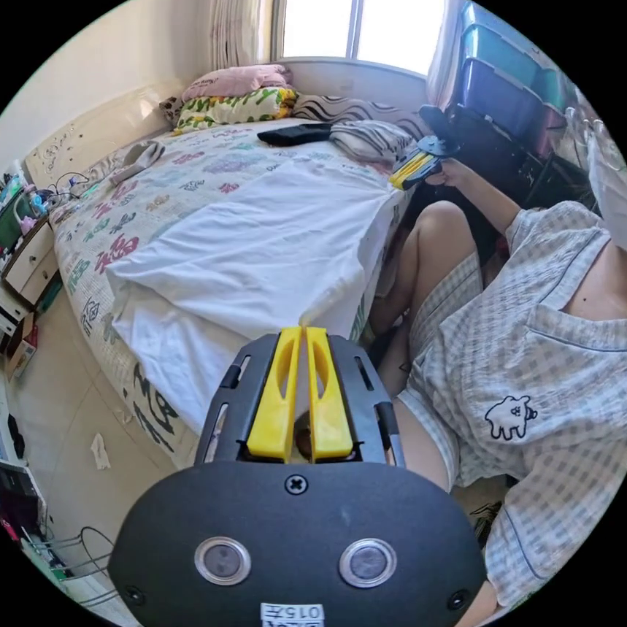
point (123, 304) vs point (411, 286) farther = point (411, 286)
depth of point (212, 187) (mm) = 432
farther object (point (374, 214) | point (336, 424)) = point (374, 214)
